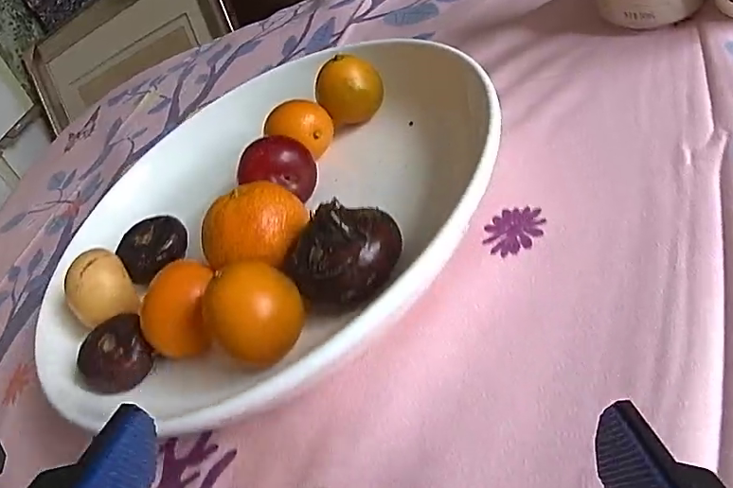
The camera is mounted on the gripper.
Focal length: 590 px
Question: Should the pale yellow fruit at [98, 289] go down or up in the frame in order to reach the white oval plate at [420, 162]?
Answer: up

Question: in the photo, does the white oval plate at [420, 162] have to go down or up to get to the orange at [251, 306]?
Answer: down

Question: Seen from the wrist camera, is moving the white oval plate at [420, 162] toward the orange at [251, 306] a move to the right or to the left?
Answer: left

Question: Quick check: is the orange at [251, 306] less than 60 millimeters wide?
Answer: yes

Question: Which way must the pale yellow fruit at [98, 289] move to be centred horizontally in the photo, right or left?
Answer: right

